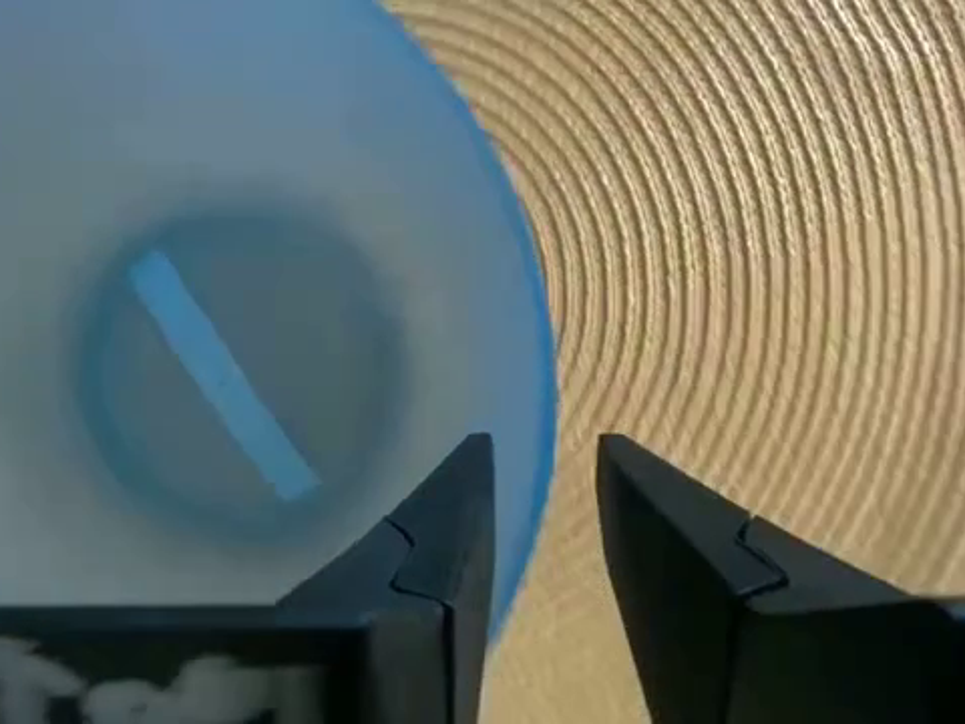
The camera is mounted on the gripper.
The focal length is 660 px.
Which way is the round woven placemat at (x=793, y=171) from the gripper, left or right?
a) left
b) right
b

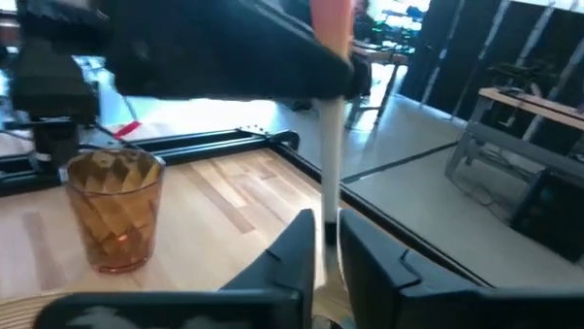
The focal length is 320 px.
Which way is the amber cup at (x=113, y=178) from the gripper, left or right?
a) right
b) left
b

